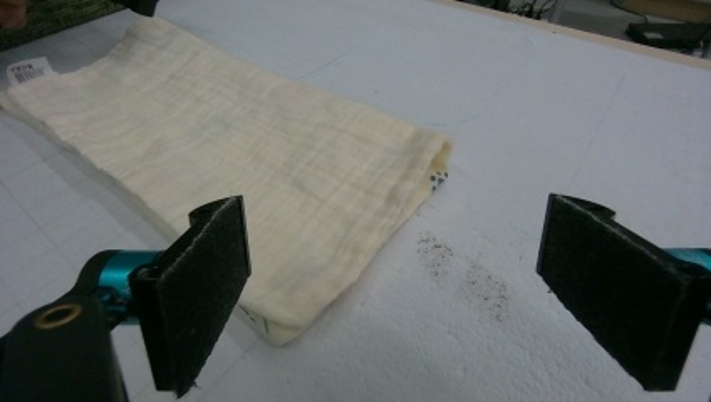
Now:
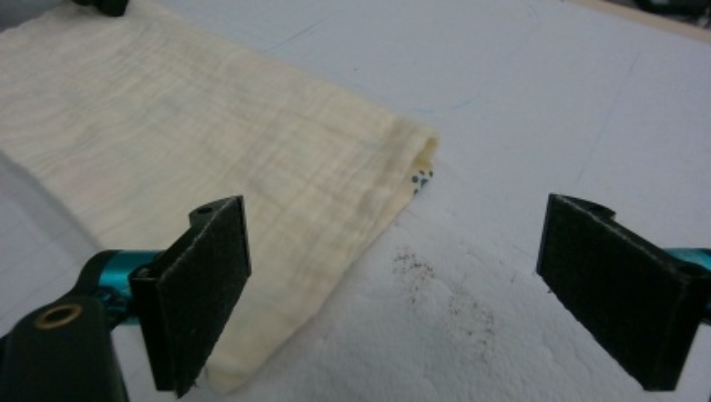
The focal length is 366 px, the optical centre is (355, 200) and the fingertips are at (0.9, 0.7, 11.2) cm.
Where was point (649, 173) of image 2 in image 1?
[639, 174]
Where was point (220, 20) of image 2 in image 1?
[259, 54]
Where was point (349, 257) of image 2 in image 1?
[381, 237]
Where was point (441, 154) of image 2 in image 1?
[454, 159]
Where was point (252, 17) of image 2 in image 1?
[286, 52]
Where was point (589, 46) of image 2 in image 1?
[580, 69]
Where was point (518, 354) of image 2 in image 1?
[529, 314]
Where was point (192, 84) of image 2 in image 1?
[238, 106]
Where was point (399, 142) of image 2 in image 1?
[419, 147]
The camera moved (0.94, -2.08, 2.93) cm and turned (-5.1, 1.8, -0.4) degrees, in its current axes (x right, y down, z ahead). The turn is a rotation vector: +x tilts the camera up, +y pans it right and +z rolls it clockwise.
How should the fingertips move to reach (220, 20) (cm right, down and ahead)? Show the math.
Match in image 1: (259, 54)
Lens distortion: small
With the camera's turn undone = (259, 54) rotated by (5.1, -1.8, 0.4) degrees = (244, 12)
Shift in x = 244 − 220 = 24 px
Pixels from centre = 244 − 355 = -111 px
Depth = (focal length × move right − pixels from centre × move ahead) ÷ shift = (366 × 0.94 − (-111) × 2.93) ÷ 24 = (344.04 − (-325.23)) ÷ 24 = 669.27 ÷ 24 = 27.9 cm
Right of the camera = (x − centre x) × depth ÷ focal length = (220 − 355) × 27.9 ÷ 366 = -10.3 cm
Down from the camera = (y − centre y) × depth ÷ focal length = (20 − 200) × 27.9 ÷ 366 = -13.7 cm
Offset = (right, down, depth) − fingertips = (-10.3, -13.7, 27.9) − (0.9, 0.7, 11.2) = (-11.2, -14.4, 16.7) cm
If I closed now, would that point be between the fingertips? no
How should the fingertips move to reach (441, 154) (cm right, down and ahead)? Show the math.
Match in image 1: (454, 159)
Lens distortion: small
With the camera's turn undone = (454, 159) rotated by (5.1, -1.8, 0.4) degrees = (443, 127)
Shift in y = 127 − 154 = -27 px
Pixels from centre = 127 − 200 = -73 px
Depth = (focal length × move down − pixels from centre × move ahead) ÷ shift = (366 × (-2.08) − (-73) × 2.93) ÷ (-27) = (-761.28 − (-213.89)) ÷ (-27) = -547.39 ÷ (-27) = 20.3 cm
Right of the camera = (x − centre x) × depth ÷ focal length = (441 − 355) × 20.3 ÷ 366 = 4.8 cm
Down from the camera = (y − centre y) × depth ÷ focal length = (154 − 200) × 20.3 ÷ 366 = -2.6 cm
Offset = (right, down, depth) − fingertips = (4.8, -2.6, 20.3) − (0.9, 0.7, 11.2) = (3.9, -3.3, 9.1) cm
If I closed now, would that point be between the fingertips? no
